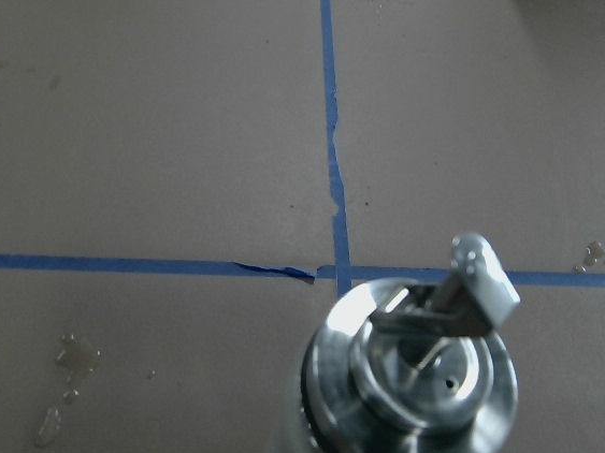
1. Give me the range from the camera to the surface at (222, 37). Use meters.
0.453 m
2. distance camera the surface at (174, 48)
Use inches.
17.2 in
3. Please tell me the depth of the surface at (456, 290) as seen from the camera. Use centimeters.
10.0 cm
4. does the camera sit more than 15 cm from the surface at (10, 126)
yes
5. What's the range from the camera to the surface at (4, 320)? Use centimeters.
28.4 cm
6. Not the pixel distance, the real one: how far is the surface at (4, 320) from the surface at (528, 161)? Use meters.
0.389 m
